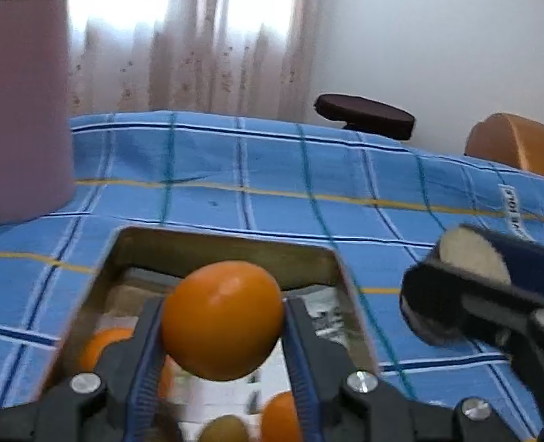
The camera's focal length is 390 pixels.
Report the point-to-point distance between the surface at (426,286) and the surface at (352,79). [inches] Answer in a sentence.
I get 103.6 inches.
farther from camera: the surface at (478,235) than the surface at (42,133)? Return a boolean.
false
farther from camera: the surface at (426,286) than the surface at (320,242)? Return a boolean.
false
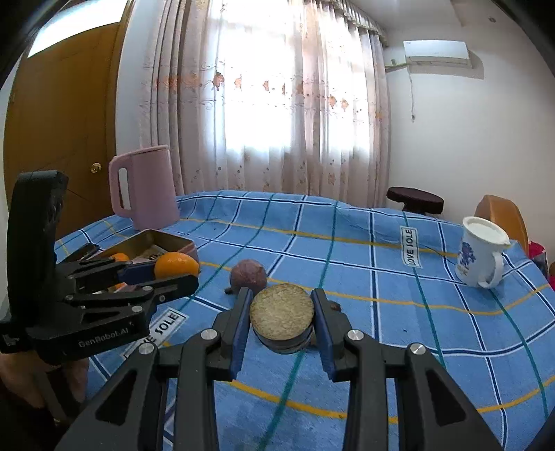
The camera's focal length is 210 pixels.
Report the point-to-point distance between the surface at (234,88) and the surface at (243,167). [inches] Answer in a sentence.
I get 20.5 inches.
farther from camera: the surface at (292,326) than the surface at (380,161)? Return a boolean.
false
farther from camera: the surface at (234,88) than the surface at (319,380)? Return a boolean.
true
